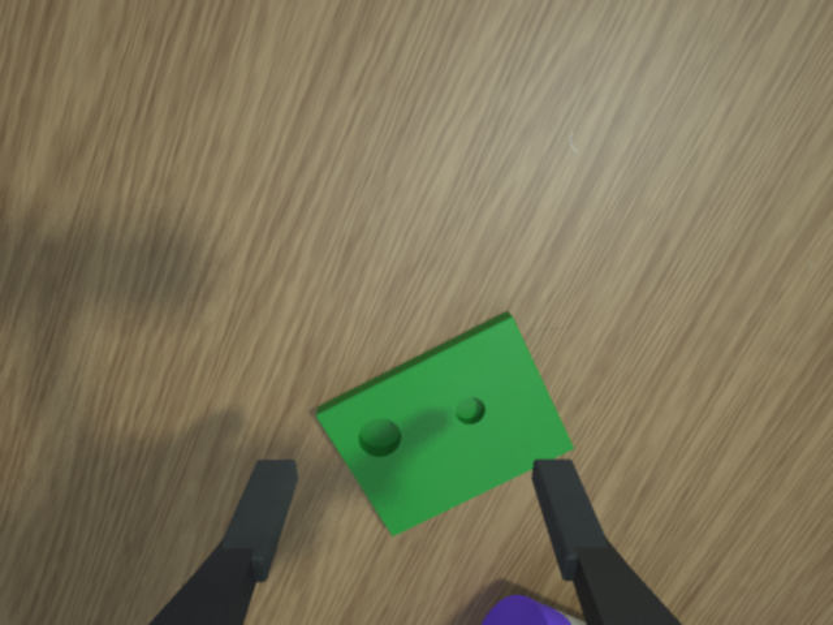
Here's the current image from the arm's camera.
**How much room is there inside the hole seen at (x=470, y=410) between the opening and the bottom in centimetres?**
0.5

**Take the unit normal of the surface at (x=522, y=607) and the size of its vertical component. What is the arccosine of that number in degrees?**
90

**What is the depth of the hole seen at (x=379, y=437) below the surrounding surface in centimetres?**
0.7

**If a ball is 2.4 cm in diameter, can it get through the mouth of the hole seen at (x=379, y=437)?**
No.

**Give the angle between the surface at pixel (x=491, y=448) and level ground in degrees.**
0

